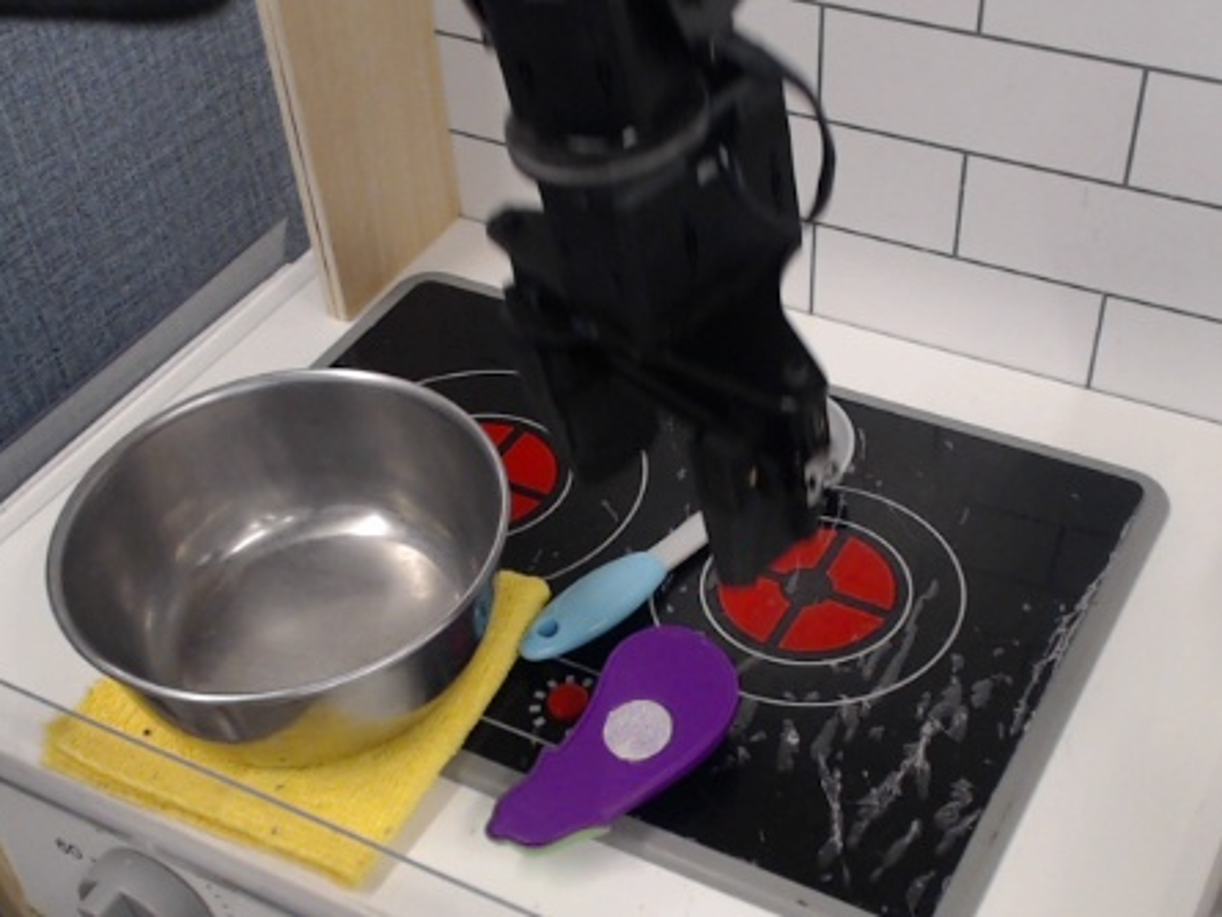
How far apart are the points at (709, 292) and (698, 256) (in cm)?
1.0
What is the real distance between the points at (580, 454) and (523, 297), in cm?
4.1
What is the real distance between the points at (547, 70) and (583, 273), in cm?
4.9
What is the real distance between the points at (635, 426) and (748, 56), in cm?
10.8
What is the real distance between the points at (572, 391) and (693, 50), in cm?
10.5
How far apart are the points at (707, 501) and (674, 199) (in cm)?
6.5
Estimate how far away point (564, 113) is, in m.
0.314
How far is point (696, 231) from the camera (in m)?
0.337
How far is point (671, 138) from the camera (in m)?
0.312
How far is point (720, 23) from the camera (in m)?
0.315
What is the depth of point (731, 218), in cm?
34.3
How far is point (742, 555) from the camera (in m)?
0.365
